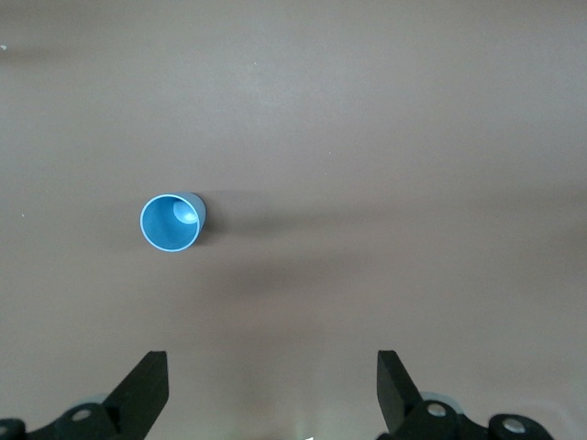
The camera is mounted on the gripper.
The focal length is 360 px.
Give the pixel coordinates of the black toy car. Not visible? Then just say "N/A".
N/A
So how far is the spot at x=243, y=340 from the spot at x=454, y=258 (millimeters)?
Roughly 402 mm
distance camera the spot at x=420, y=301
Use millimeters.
Roughly 640 mm
